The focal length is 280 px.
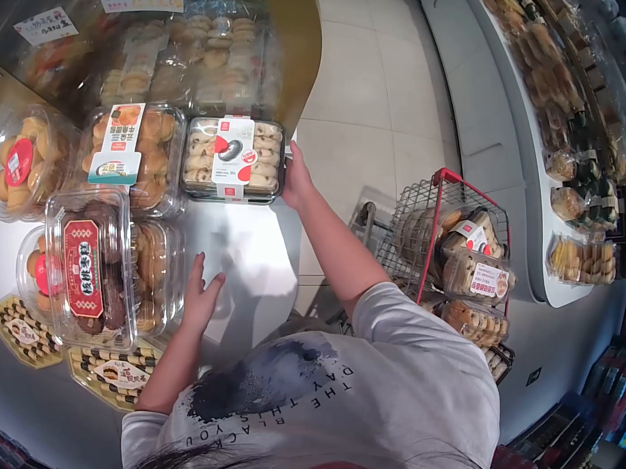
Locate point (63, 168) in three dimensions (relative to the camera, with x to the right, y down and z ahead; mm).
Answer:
(-471, -126, 351)

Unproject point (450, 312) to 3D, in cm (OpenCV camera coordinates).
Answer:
(31.4, 17.4, 54.6)

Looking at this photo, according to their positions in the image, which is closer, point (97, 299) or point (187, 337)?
point (97, 299)

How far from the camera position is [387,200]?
1444 mm

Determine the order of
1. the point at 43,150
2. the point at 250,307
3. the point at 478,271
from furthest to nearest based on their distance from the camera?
1. the point at 250,307
2. the point at 478,271
3. the point at 43,150

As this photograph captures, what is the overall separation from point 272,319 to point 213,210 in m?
0.304

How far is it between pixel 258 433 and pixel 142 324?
29.3 centimetres

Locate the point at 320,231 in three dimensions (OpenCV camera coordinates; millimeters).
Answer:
(12, -6, 462)

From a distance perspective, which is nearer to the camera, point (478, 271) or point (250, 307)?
point (478, 271)

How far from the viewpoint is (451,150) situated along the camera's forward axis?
1.569 m

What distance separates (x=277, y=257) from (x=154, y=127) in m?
0.406

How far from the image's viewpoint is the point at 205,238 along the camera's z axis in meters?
0.619

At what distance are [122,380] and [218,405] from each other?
1.193 feet

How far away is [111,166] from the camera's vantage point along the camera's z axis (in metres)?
0.362

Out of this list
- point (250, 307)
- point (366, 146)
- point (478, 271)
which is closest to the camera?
point (478, 271)

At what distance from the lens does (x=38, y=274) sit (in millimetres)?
389

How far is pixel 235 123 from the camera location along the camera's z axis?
47.2cm

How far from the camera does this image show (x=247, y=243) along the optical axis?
64.3cm

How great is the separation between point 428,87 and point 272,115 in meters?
1.569

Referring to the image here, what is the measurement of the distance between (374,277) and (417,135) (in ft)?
4.623

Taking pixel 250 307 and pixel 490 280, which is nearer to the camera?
pixel 490 280

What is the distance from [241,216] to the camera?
63.9cm

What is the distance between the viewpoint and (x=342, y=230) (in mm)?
457
